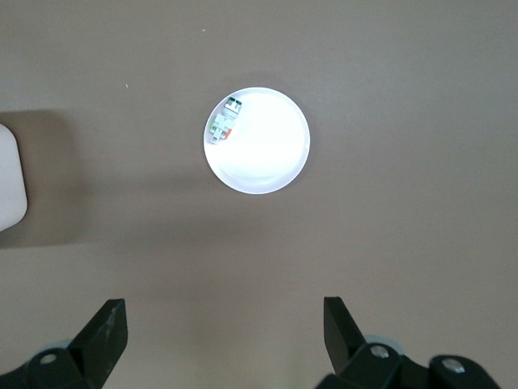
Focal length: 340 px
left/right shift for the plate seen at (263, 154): right 0.04 m
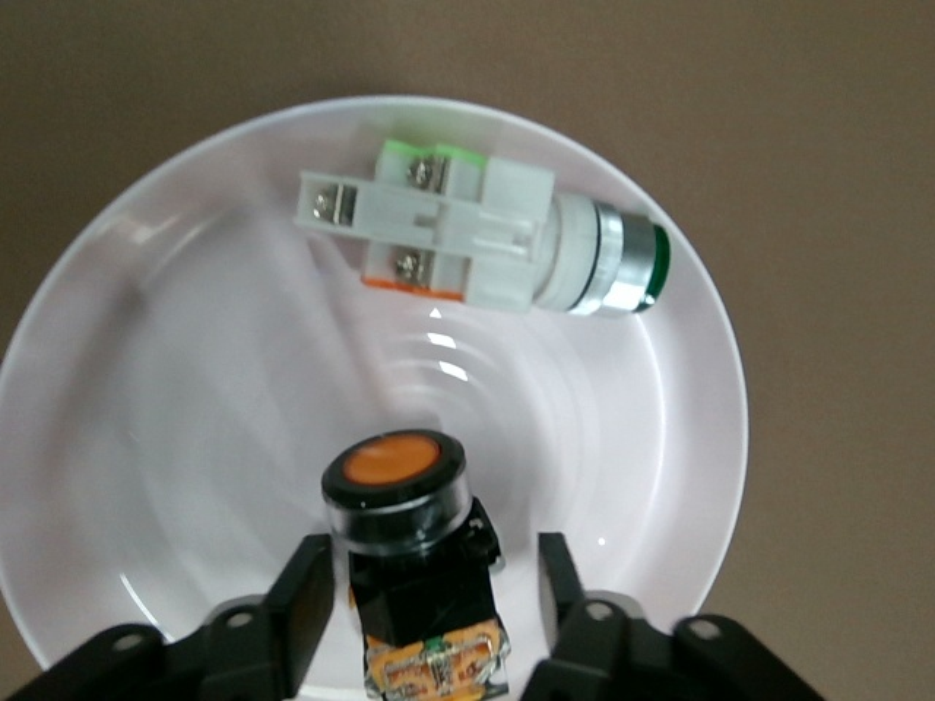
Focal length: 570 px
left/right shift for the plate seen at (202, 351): left 0.05 m
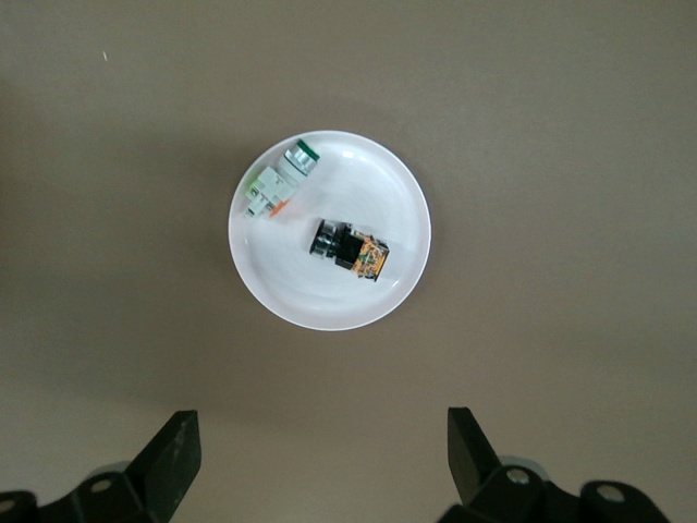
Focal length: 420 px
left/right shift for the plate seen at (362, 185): right 0.02 m
